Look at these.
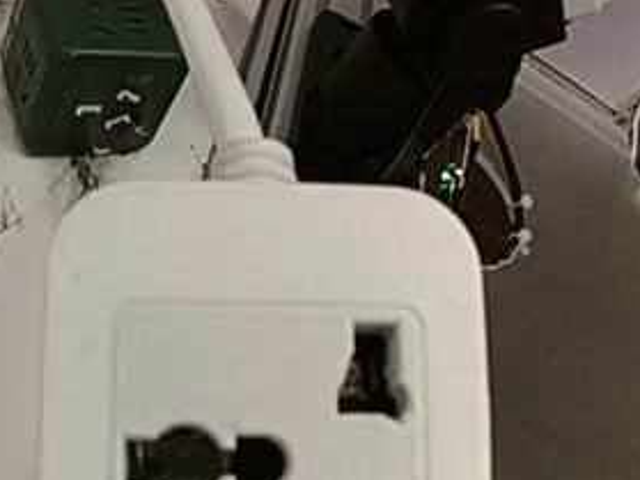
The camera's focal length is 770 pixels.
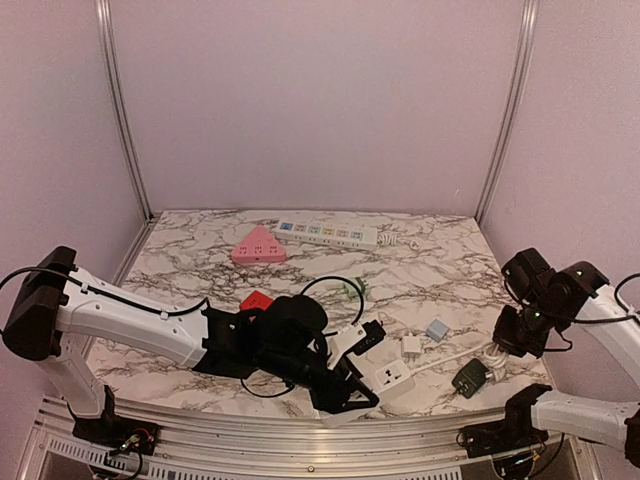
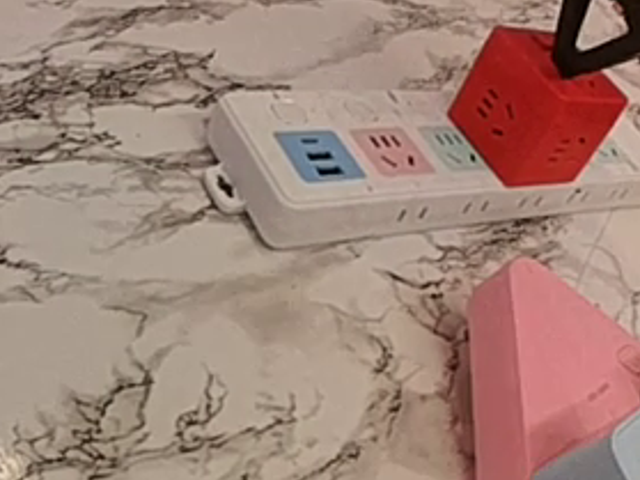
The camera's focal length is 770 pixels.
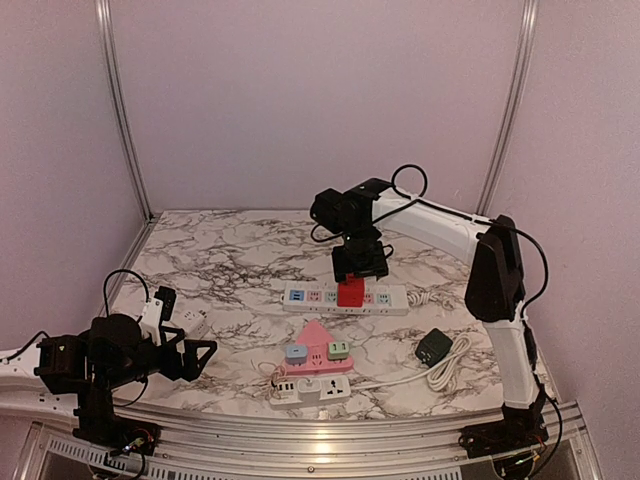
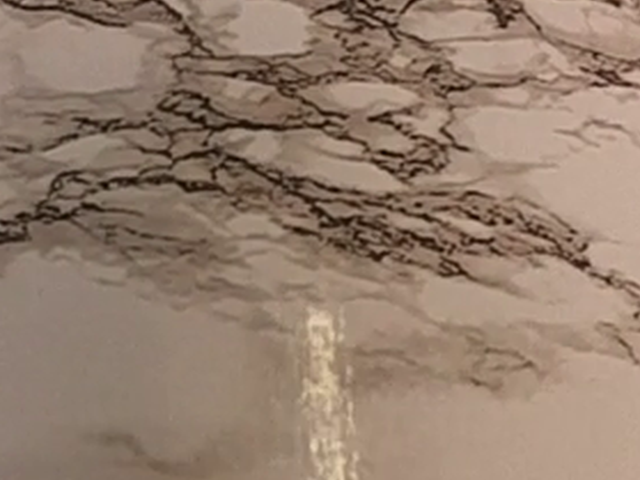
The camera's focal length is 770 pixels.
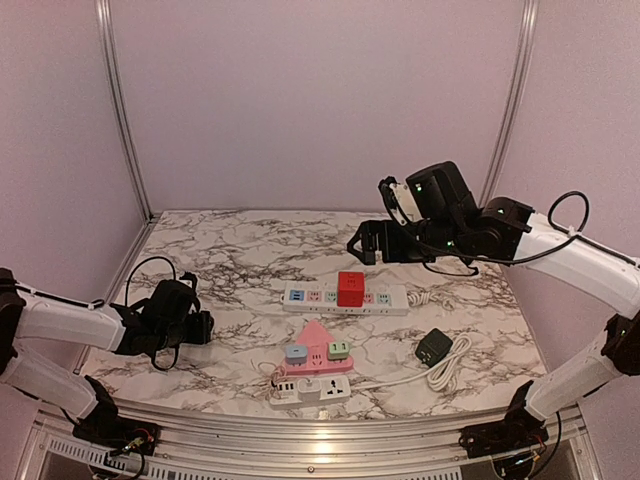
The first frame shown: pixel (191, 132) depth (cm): 34.4
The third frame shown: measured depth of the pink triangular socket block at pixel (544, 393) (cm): 27.8
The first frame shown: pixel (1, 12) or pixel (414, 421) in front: pixel (414, 421)
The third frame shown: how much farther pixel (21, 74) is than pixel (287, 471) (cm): 10.7
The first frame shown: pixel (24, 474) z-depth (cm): 21.8
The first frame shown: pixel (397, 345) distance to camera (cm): 8.1
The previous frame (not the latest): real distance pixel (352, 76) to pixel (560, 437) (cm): 9.4
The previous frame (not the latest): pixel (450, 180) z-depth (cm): 17.1
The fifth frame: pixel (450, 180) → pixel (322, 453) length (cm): 6.8
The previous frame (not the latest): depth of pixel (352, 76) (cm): 18.2
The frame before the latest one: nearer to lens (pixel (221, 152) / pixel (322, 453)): pixel (322, 453)
